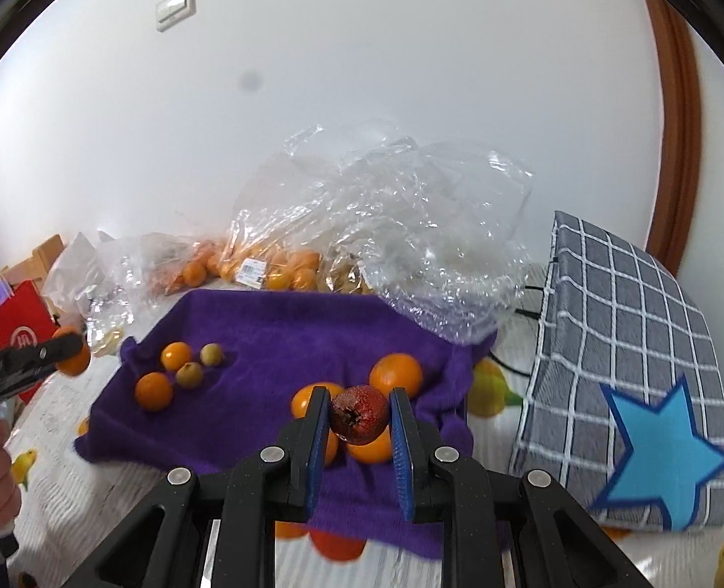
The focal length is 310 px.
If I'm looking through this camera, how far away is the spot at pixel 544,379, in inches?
8.1
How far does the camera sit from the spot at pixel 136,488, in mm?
168
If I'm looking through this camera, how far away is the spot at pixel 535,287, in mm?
328
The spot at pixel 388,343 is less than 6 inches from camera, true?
no
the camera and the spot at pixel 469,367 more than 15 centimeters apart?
yes
